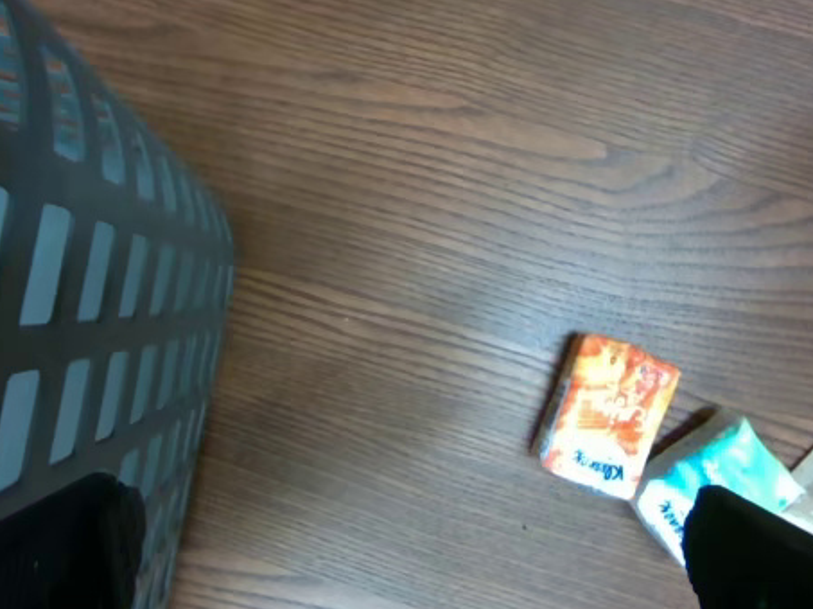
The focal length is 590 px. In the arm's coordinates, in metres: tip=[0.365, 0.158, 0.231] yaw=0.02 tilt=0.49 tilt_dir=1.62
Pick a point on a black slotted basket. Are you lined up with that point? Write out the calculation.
Black slotted basket: pixel (29, 320)
Going straight down, the gripper lands at: (414, 377)
Error right in the image ≈ -0.079 m
Error up in the image ≈ 0.031 m
Image right, in the arm's axes = (cos(yaw), sin(yaw)) = (cos(0.02), sin(0.02)) = (1.000, 0.020)
Image up, in the arm's axes = (-sin(yaw), cos(yaw)) = (-0.020, 1.000)
Move = error right × image right + error up × image up = -0.079 × (1.000, 0.020) + 0.031 × (-0.020, 1.000) = (-0.080, 0.029) m
Target = tip + move = (0.365, 0.158) + (-0.080, 0.029) = (0.285, 0.187) m
Length of the move = √((-0.080)² + 0.029²) = 0.085 m
Lined up (within 0.02 m)? 0.085 ≥ 0.02, so no
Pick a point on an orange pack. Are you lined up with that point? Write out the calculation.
Orange pack: pixel (618, 383)
Going straight down, the gripper lands at: (414, 377)
Error right in the image ≈ 0.107 m
Error up in the image ≈ 0.000 m
Image right, in the arm's axes = (cos(yaw), sin(yaw)) = (cos(0.02), sin(0.02)) = (1.000, 0.020)
Image up, in the arm's axes = (-sin(yaw), cos(yaw)) = (-0.020, 1.000)
Move = error right × image right + error up × image up = 0.107 × (1.000, 0.020) + 0.000 × (-0.020, 1.000) = (0.107, 0.002) m
Target = tip + move = (0.365, 0.158) + (0.107, 0.002) = (0.472, 0.160) m
Length of the move = √(0.107² + 0.002²) = 0.107 m
Lined up (within 0.02 m)? 0.107 ≥ 0.02, so no
